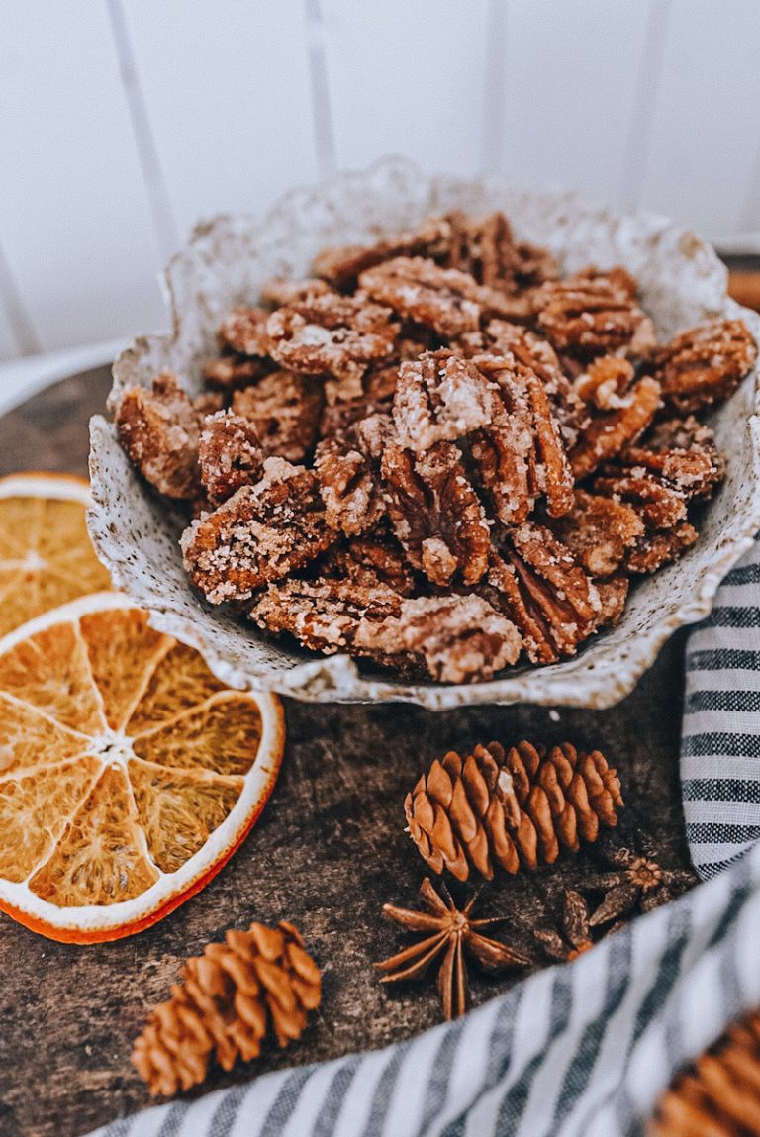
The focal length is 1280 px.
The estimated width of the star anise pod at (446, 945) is 2.9 centimeters.
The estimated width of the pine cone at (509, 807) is 2.5 centimeters.
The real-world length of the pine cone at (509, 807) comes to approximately 4.2 centimeters.
